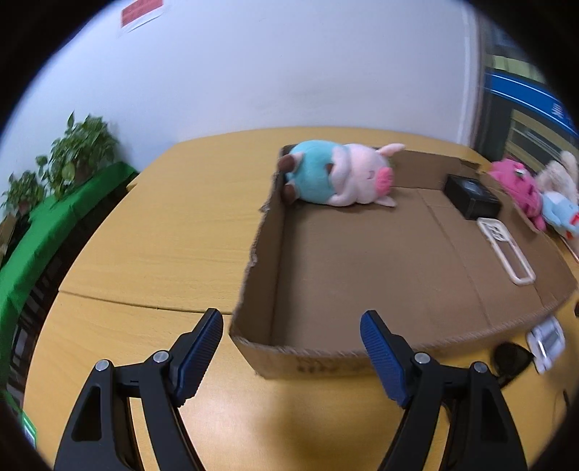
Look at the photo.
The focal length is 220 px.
The point at 280,182 appears at a camera distance of 27.5 centimeters.
Looking at the point at 200,104 and the point at 371,270, what sits nearer the lens is the point at 371,270.
The point at 377,191 appears at a camera distance of 30.6 centimeters.
In the comparison between the point at 395,168 and the point at 351,80, the closer to the camera is the point at 395,168.
The camera depth at the point at 435,293 is 21.7 centimeters.
